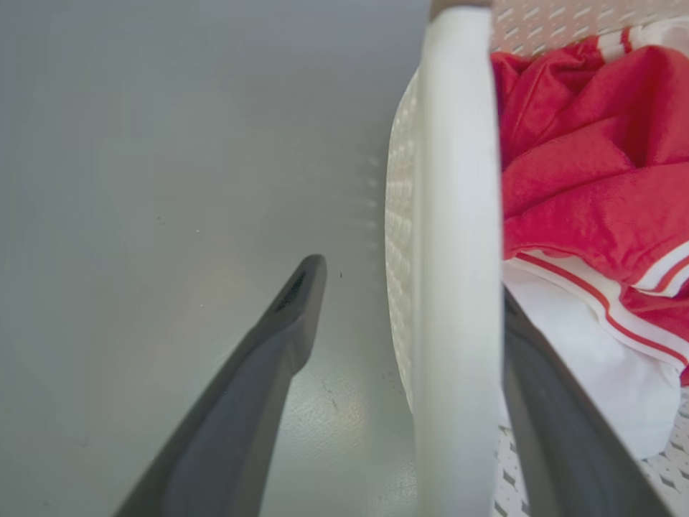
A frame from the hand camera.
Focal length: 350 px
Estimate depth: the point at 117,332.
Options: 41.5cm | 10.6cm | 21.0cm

21.0cm

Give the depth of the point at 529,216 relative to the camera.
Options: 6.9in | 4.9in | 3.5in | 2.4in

4.9in

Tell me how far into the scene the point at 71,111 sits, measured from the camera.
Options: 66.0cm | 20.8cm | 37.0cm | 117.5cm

20.8cm

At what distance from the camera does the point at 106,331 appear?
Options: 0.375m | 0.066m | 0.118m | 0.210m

0.210m

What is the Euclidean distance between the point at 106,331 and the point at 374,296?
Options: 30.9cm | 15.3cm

15.3cm

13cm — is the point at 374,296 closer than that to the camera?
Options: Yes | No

No

